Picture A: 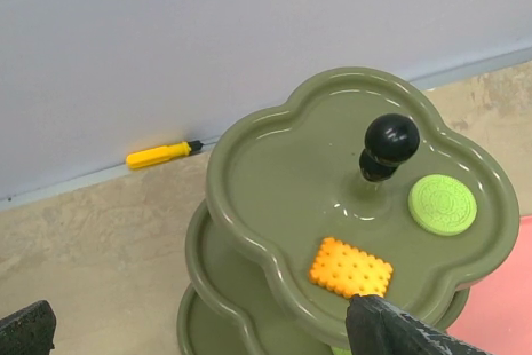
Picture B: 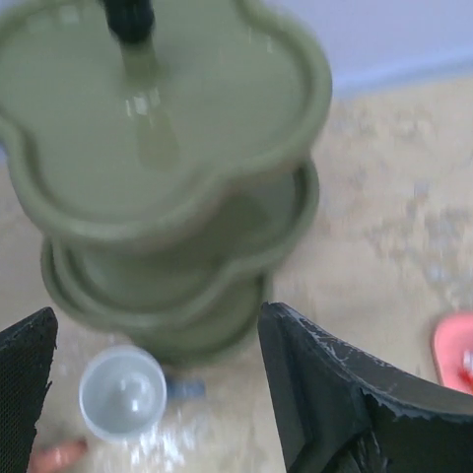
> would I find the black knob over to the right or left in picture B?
left
